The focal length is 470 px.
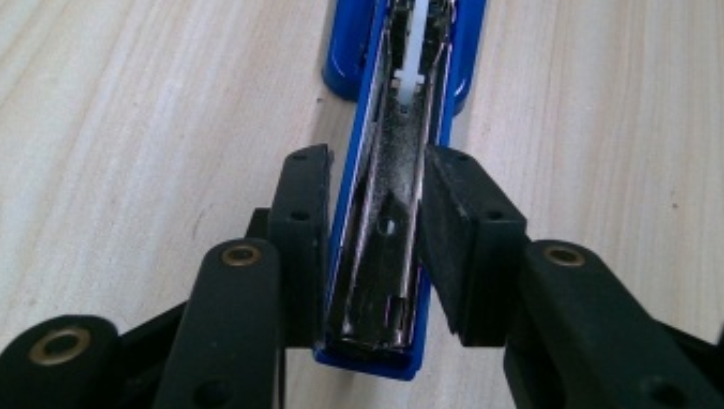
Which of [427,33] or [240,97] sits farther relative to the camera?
[240,97]

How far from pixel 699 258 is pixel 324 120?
13.2 centimetres

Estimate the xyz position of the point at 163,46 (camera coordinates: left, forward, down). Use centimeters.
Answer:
(6.7, 15.2, -5.4)

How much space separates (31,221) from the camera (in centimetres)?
13.1

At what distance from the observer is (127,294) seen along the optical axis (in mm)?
129

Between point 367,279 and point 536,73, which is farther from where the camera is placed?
point 536,73

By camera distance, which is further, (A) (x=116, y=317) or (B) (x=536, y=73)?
(B) (x=536, y=73)

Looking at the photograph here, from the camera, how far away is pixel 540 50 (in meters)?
0.17

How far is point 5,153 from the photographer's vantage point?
13.6 centimetres

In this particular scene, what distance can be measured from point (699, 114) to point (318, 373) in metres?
0.17

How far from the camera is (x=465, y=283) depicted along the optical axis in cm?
8.0

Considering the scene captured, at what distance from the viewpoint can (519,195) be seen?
154 mm

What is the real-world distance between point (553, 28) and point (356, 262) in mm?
133

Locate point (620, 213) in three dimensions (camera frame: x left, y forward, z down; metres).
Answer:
(-0.086, 0.158, 0.003)

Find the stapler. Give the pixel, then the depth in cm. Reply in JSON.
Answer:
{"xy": [388, 251], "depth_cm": 10.0}

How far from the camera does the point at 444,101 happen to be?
0.376 ft

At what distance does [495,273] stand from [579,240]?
0.09 m

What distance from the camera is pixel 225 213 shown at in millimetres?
139
